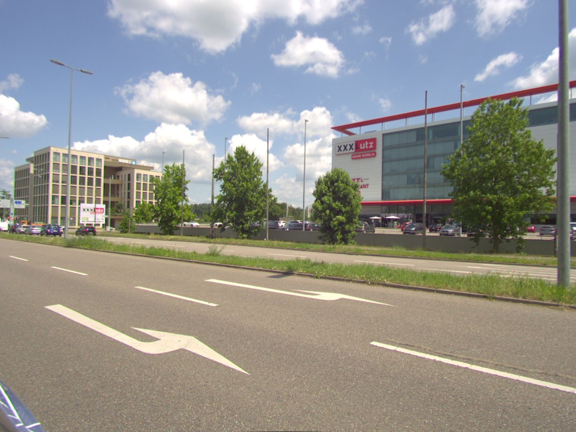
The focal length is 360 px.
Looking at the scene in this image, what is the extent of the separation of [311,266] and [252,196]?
3041cm

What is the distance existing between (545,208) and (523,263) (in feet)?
21.6

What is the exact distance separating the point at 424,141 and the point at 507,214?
7.63 m

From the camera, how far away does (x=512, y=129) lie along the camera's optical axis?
23274 millimetres

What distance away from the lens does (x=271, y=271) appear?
10286mm

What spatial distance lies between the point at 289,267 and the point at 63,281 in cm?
590

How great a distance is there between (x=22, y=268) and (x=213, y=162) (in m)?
31.6

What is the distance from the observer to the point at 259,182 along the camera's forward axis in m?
40.4

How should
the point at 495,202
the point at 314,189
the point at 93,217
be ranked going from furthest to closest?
the point at 93,217
the point at 314,189
the point at 495,202

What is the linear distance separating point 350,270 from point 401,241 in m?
26.3

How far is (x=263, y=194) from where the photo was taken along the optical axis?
41.1 meters

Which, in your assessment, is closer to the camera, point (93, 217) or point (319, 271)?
point (319, 271)

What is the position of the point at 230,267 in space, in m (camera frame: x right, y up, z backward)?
(-1.83, -1.58, -11.36)

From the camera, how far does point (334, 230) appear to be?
30.6 metres

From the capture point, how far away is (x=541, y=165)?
21.9m

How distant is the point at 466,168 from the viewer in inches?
951

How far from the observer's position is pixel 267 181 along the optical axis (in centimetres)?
4112

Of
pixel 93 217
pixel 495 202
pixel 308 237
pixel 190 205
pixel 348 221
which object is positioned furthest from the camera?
pixel 93 217

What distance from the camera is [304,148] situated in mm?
42669

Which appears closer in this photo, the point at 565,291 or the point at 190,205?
the point at 565,291

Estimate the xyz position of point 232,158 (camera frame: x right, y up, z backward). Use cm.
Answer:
(-631, 641, -4096)

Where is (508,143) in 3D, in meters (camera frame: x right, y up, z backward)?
(14.07, 4.48, -22.82)

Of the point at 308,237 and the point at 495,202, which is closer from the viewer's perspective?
the point at 495,202
